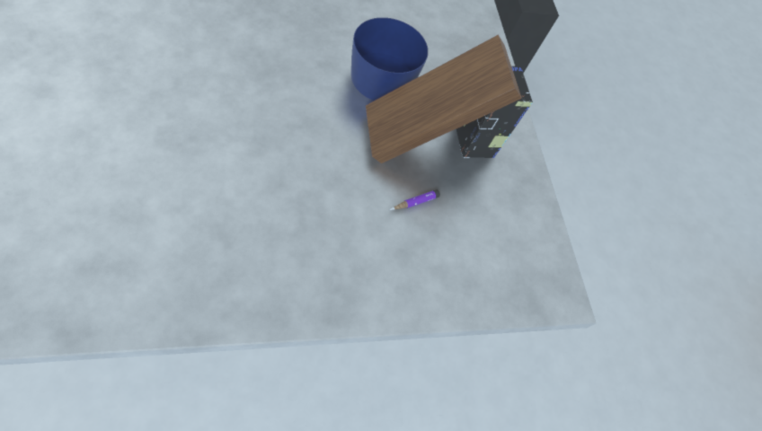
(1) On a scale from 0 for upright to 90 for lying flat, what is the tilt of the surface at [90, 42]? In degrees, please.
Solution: about 90 degrees
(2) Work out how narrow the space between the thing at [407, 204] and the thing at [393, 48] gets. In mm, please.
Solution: about 197 millimeters
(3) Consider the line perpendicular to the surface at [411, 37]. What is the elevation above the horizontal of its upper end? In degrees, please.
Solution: about 4 degrees
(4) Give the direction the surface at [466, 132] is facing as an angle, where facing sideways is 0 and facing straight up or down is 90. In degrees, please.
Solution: about 0 degrees
